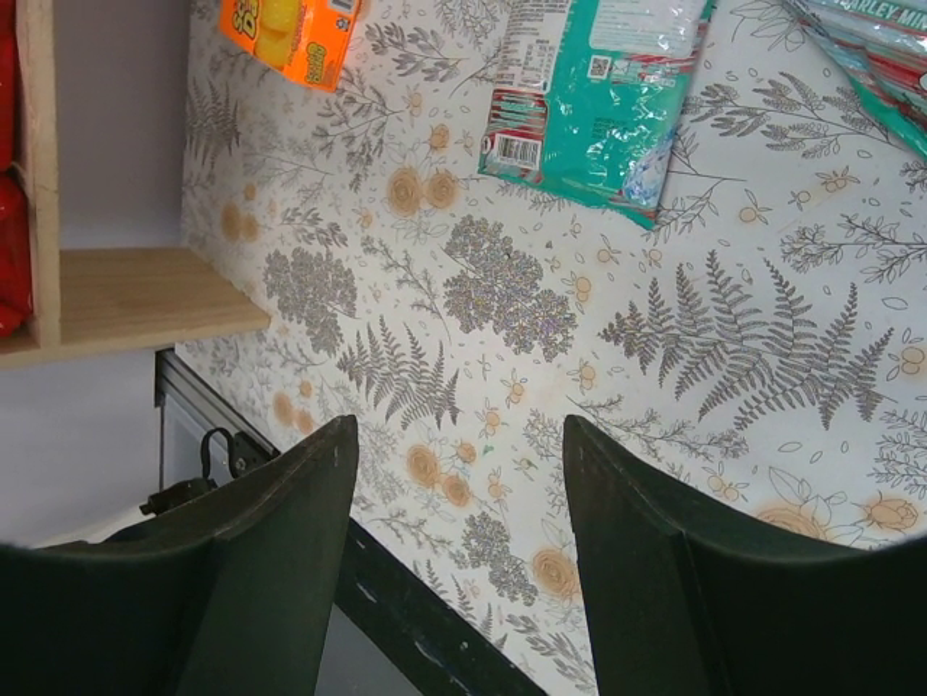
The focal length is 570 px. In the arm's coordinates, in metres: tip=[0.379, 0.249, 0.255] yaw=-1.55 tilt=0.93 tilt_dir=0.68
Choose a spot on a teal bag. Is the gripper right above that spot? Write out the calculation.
Teal bag: at (594, 76)
Spot straight below the gripper: (724, 330)
Offset right in the image ≈ -0.074 m
Offset up in the image ≈ 0.146 m
Image right, in the arm's axes = (cos(yaw), sin(yaw)) = (cos(-1.55), sin(-1.55)) = (0.021, -1.000)
Image up, in the arm's axes = (-sin(yaw), cos(yaw)) = (1.000, 0.021)
Move = offset right × image right + offset up × image up = -0.074 × (0.021, -1.000) + 0.146 × (1.000, 0.021) = (0.144, 0.077) m
Target = tip + move = (0.379, 0.249) + (0.144, 0.077) = (0.523, 0.326) m
Length of the move = √(0.144² + 0.077²) = 0.163 m
Lined up (within 0.02 m)? 0.163 ≥ 0.02, so no
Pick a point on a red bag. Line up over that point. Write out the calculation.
Red bag: at (15, 213)
Spot straight below the gripper: (724, 330)
Offset right in the image ≈ -0.436 m
Offset up in the image ≈ 0.073 m
Image right, in the arm's axes = (cos(yaw), sin(yaw)) = (cos(-1.55), sin(-1.55)) = (0.021, -1.000)
Image up, in the arm's axes = (-sin(yaw), cos(yaw)) = (1.000, 0.021)
Move = offset right × image right + offset up × image up = -0.436 × (0.021, -1.000) + 0.073 × (1.000, 0.021) = (0.064, 0.438) m
Target = tip + move = (0.379, 0.249) + (0.064, 0.438) = (0.443, 0.687) m
Length of the move = √(0.064² + 0.438²) = 0.443 m
Lined up to begin with (within 0.02 m)? 0.443 ≥ 0.02, so no
